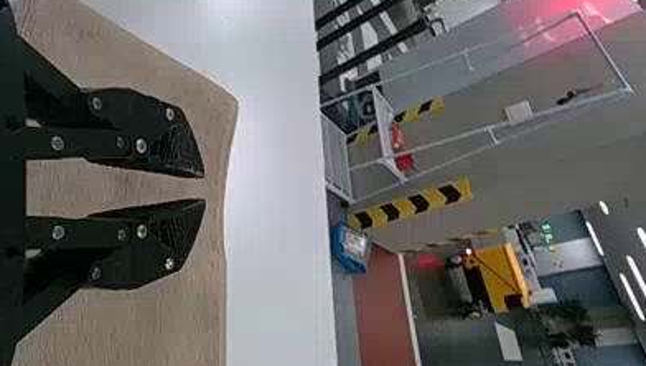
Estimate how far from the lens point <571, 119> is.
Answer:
1820 mm.
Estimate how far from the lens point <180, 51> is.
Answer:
370 mm.
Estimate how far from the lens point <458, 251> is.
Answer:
4897 mm.
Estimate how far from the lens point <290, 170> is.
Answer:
470 mm.
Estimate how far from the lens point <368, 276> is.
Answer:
2507 mm.
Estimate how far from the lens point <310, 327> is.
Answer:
395 mm.
